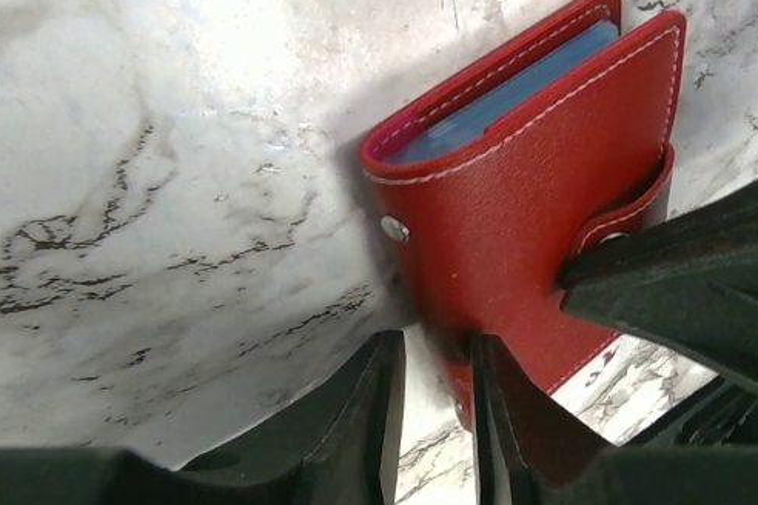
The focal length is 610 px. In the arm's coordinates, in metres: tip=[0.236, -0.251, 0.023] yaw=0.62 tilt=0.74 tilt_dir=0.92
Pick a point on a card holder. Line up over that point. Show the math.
Card holder: pixel (484, 220)
Spot straight below the gripper: (436, 347)
Error right in the image: about 0.007 m
Error up in the image: about 0.038 m
Image right, in the arm's axes = (cos(yaw), sin(yaw)) = (cos(0.62), sin(0.62)) = (0.814, 0.581)
Image up, in the arm's axes = (-sin(yaw), cos(yaw)) = (-0.581, 0.814)
Move = error right * image right + error up * image up = 0.007 * (0.814, 0.581) + 0.038 * (-0.581, 0.814) = (-0.016, 0.035) m
New position = tip + move = (0.236, -0.251) + (-0.016, 0.035) = (0.220, -0.216) m
Length of the move = sqrt((-0.016)^2 + 0.035^2) = 0.038 m
Lined up already (within 0.02 m)? 0.038 >= 0.02, so no
